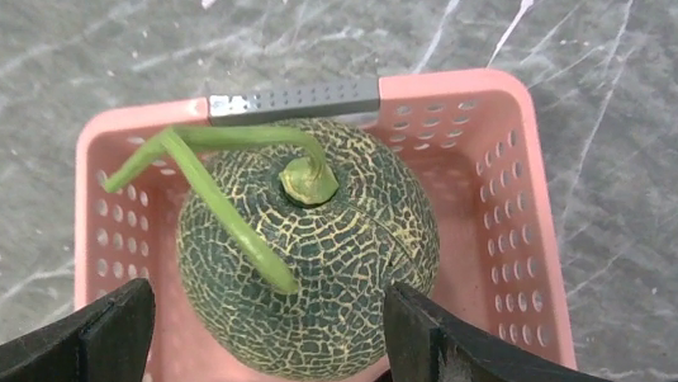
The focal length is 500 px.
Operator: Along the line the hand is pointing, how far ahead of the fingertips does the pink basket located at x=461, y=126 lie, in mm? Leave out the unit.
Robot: 120
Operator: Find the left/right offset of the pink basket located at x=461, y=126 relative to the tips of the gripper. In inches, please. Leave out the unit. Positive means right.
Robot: 3.6
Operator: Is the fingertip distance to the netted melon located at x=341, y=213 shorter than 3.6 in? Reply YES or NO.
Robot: YES
